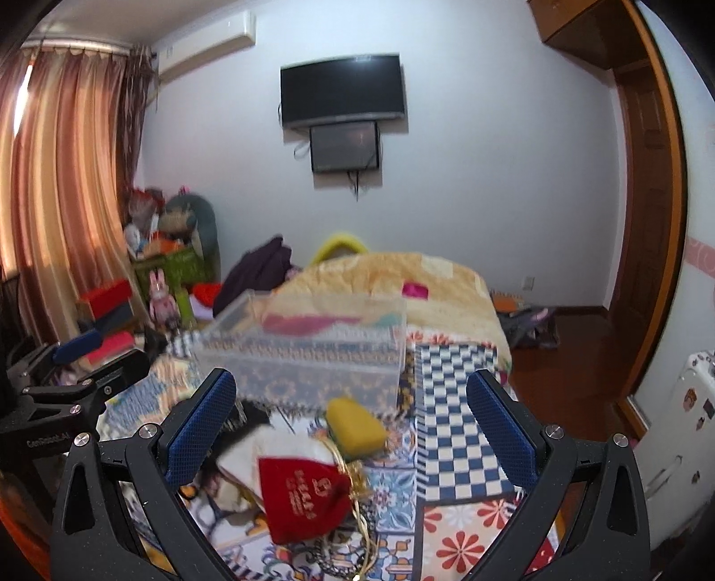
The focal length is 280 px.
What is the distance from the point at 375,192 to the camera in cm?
157.8

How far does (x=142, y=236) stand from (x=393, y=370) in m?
2.11

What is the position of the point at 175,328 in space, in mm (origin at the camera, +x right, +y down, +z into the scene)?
(-734, 134, 1002)

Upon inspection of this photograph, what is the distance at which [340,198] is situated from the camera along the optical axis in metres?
1.62

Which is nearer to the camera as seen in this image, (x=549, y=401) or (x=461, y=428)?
(x=461, y=428)

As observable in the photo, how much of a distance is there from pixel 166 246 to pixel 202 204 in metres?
0.41

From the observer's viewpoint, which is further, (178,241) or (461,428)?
(178,241)

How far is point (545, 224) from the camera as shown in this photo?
1.46 m

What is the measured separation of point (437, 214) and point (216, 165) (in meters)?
1.53

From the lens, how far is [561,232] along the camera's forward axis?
1.45m

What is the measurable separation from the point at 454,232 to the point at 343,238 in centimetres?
69.7

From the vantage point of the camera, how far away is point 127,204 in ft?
5.03

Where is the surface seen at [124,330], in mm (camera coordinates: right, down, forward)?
(-1031, 158, 954)

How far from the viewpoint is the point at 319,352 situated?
15.92 inches

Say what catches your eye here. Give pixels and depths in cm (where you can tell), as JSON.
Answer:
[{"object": "yellow sponge-like block", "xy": [355, 425], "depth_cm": 24.0}, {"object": "peach quilt", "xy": [402, 277], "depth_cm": 90.3}, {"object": "clear plastic bin", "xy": [309, 353]}, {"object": "dark television", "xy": [342, 90], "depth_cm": 128.2}, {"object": "red drawstring pouch", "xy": [304, 496], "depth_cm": 15.7}]

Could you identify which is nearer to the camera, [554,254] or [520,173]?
[520,173]

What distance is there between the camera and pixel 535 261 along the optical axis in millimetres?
1570

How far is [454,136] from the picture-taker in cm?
135.8
